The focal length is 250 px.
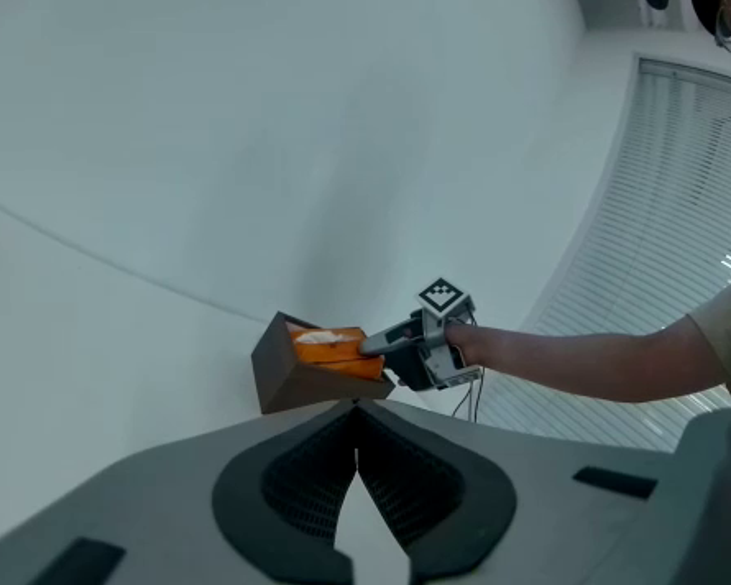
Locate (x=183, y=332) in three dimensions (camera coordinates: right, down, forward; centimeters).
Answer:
(-29.4, 7.0, 34.4)

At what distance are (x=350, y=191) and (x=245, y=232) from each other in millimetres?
226

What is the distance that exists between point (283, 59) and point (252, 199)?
252 mm

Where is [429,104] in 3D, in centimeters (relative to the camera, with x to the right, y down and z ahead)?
(15.2, -42.2, 47.1)

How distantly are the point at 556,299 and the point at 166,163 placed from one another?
3.114 feet

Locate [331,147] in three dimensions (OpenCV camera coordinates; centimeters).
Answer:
(-6.2, -27.5, 42.2)

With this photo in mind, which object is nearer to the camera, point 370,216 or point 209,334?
point 209,334

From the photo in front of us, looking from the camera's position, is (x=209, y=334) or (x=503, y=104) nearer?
(x=209, y=334)

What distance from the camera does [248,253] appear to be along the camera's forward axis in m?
0.443

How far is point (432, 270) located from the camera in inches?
26.69

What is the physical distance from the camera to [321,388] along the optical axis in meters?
0.348

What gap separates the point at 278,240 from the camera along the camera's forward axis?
0.461m

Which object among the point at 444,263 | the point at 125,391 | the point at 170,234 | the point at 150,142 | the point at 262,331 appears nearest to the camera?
the point at 125,391

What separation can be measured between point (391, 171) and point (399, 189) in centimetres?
4.7

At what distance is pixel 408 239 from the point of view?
613 millimetres

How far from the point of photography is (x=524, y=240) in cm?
69.1

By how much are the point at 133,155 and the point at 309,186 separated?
1.022 feet

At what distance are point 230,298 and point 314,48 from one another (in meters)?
0.503

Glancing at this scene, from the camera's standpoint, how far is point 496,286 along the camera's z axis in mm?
716

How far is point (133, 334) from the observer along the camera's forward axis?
26.5cm

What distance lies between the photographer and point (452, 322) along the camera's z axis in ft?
1.272

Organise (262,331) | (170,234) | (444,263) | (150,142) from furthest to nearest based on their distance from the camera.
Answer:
(444,263)
(262,331)
(170,234)
(150,142)
